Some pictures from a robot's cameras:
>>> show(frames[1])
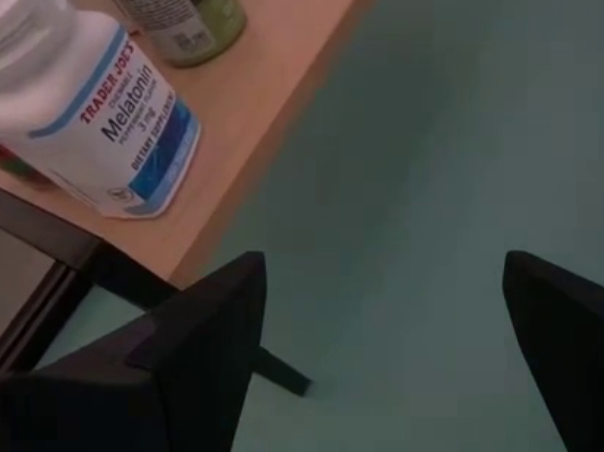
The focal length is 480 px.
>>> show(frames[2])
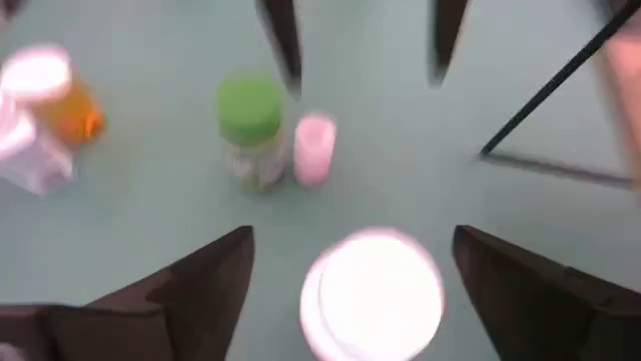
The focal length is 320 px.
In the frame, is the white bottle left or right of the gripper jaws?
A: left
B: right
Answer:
A
